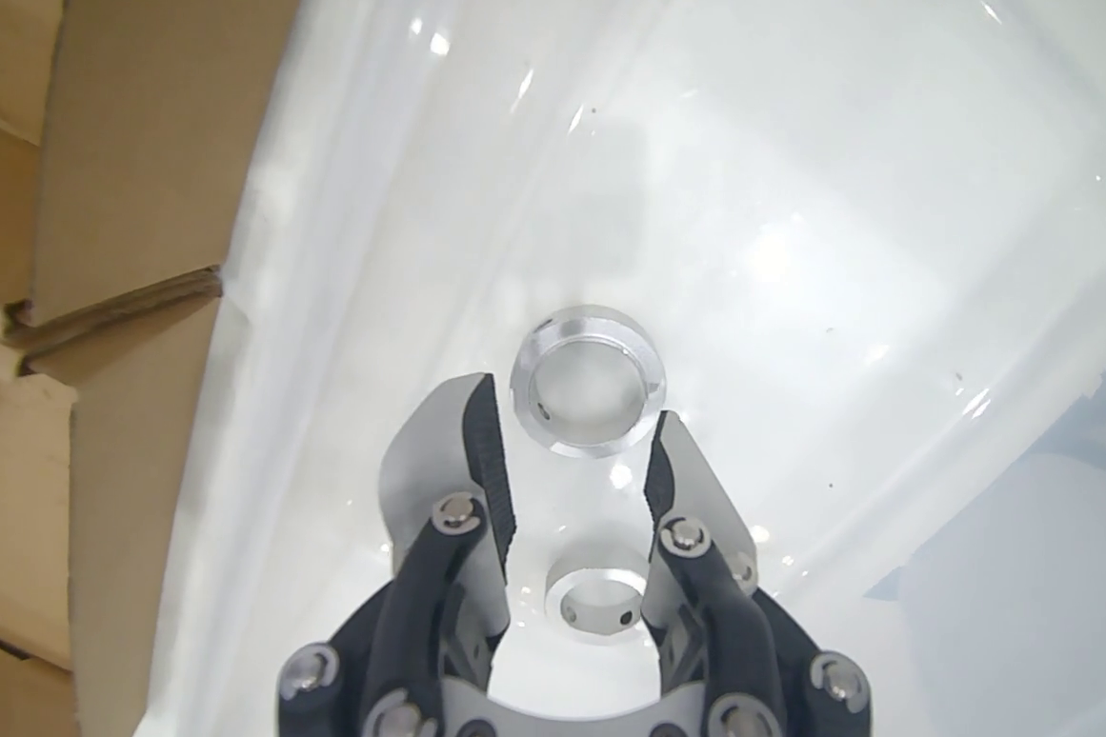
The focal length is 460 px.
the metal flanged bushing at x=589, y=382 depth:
15 centimeters
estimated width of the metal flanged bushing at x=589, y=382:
5 centimeters
